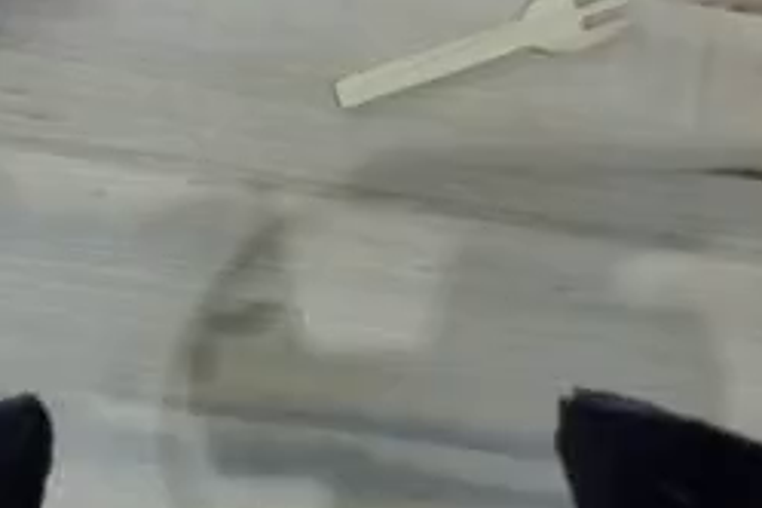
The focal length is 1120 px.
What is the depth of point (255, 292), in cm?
42.9
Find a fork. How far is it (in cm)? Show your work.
Position in the image: (485, 47)
Endpoints: (335, 97), (628, 0)
Span in pixels = sqrt((628 - 335)**2 + (97 - 0)**2) = 309 px
Real span ~ 11.4 cm
Distance from the camera = focal length * real span / span in pixels = 1120 * 11.4 / 309 = 41.3 cm
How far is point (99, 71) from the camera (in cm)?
42.0
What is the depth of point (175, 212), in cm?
42.6
